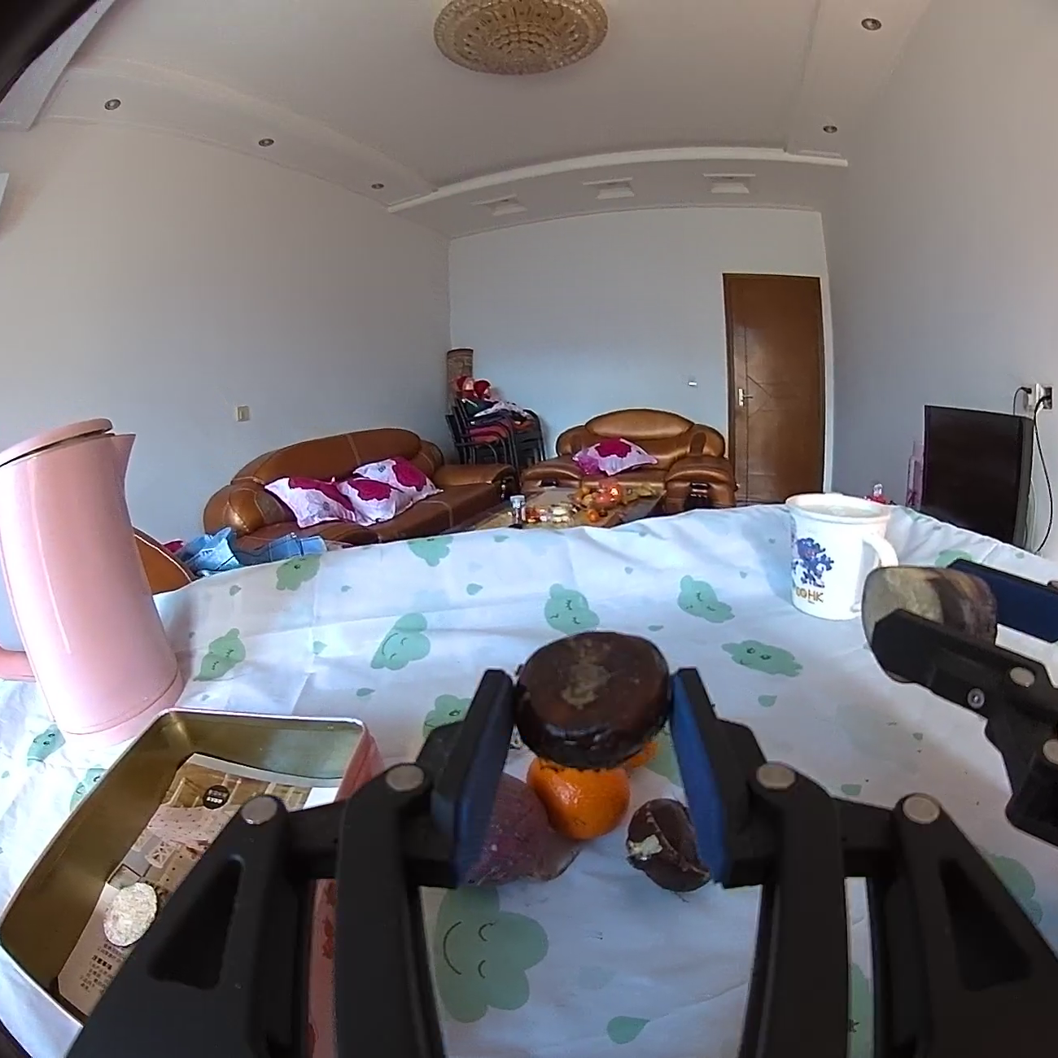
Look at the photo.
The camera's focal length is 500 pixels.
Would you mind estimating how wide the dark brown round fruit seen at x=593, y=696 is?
3.5cm, roughly.
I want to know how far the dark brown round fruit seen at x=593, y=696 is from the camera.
I'd say 10.8cm.
